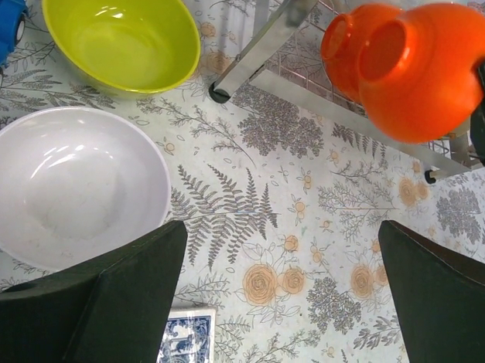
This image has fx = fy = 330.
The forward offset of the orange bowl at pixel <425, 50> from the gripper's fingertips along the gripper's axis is 12.8 cm.
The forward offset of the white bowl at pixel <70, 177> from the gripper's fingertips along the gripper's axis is 7.9 cm.
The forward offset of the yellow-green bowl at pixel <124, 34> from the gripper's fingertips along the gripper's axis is 21.0 cm.
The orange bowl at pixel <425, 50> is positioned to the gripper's right.
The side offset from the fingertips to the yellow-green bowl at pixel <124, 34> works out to 14.6 cm to the left.
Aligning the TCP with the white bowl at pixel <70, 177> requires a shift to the left.
